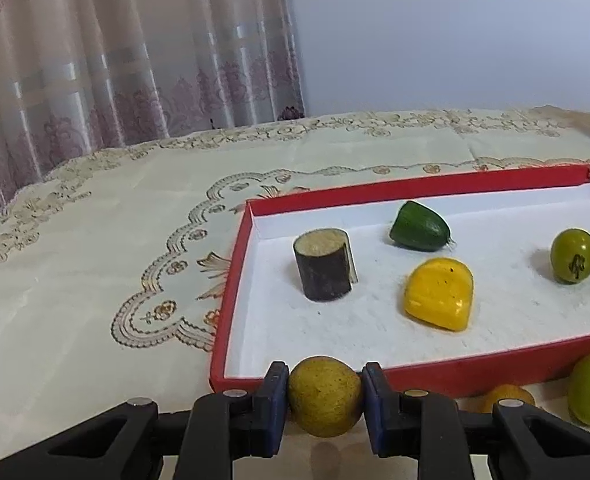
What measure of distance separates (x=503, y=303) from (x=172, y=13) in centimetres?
103.5

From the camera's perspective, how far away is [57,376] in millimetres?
243

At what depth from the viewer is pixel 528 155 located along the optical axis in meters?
0.435

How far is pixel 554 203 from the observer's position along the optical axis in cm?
32.9

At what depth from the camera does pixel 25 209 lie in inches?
21.99

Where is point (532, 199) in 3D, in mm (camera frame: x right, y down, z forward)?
(200, -37, 330)

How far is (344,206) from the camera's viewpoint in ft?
1.111

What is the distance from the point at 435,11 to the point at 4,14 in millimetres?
1100

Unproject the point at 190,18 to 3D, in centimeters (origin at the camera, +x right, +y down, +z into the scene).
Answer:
(-28.1, -58.5, 102.6)

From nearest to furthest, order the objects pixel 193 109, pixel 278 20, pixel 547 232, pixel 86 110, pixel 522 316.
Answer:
1. pixel 522 316
2. pixel 547 232
3. pixel 86 110
4. pixel 193 109
5. pixel 278 20

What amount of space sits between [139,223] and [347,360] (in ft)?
0.946

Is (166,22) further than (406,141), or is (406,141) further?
(166,22)

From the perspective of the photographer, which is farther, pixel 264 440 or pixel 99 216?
pixel 99 216

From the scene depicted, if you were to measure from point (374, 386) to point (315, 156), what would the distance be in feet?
1.396

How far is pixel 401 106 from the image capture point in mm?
1270

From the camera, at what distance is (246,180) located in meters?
0.482

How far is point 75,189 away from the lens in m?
0.570

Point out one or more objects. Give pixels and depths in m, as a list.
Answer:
- red tray [503, 376]: 0.174 m
- small brown round fruit [326, 397]: 0.118 m
- upright cylinder [323, 266]: 0.254 m
